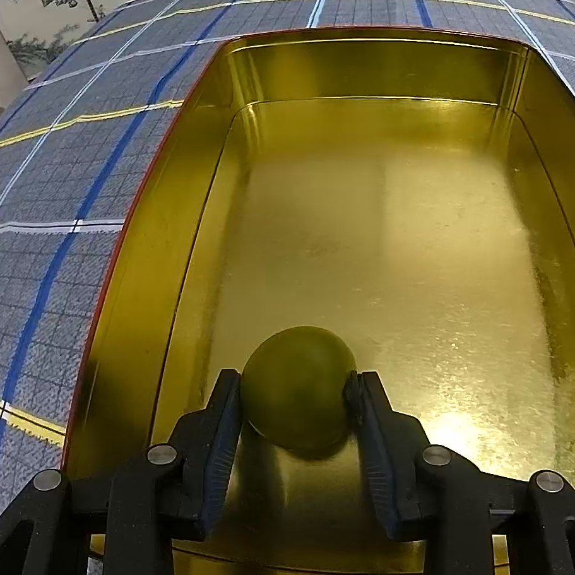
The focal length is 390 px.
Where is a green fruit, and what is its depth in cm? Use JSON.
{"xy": [296, 375], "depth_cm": 10.3}
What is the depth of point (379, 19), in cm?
28.6
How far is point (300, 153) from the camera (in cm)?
19.5
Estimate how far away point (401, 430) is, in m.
0.083
